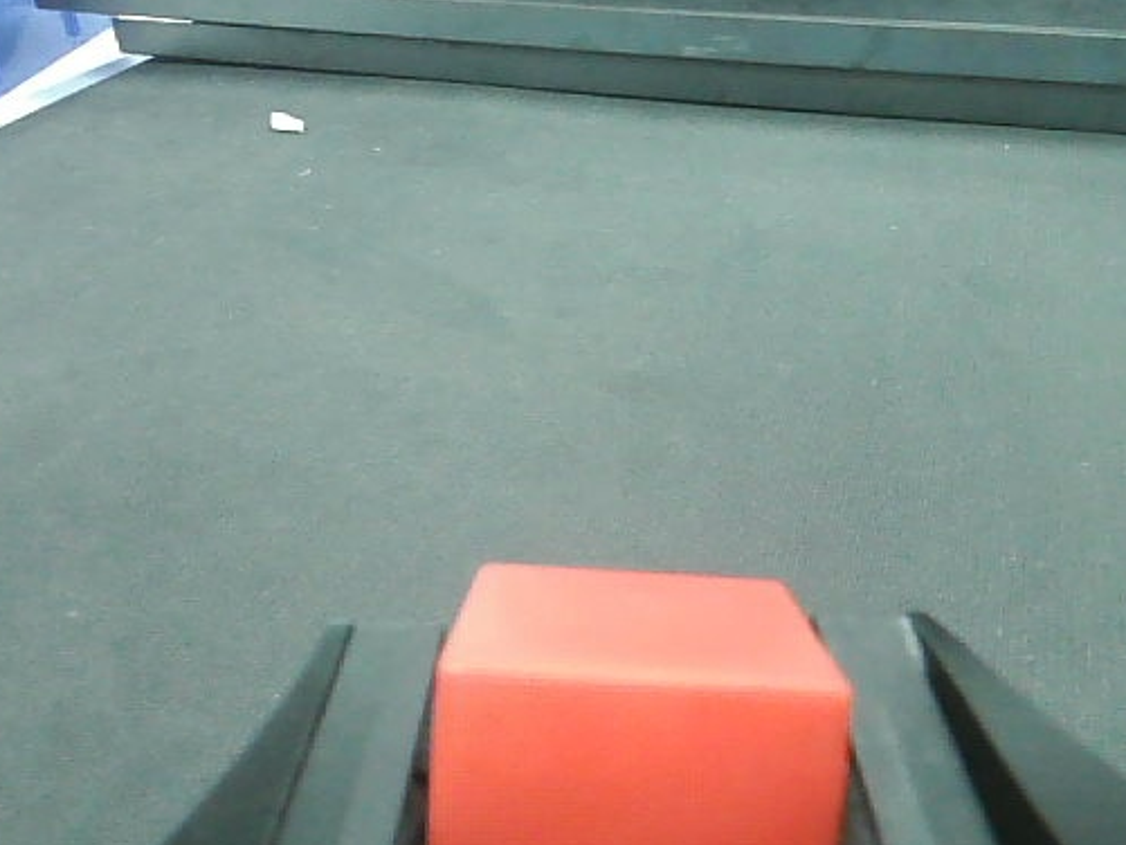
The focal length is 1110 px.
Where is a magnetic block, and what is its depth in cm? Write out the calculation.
Location: (641, 742)
Edge pixels: (433, 762), (845, 786)
Span in pixels = √((845 − 433)² + (786 − 762)²) = 413 px
Physical span ≈ 3.3 cm
Depth = focal length × physical span / span in pixels = 1110 × 3.3 / 413 = 8.9 cm
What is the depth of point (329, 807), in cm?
8.3
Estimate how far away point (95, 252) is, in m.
0.784
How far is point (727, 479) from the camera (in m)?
0.551
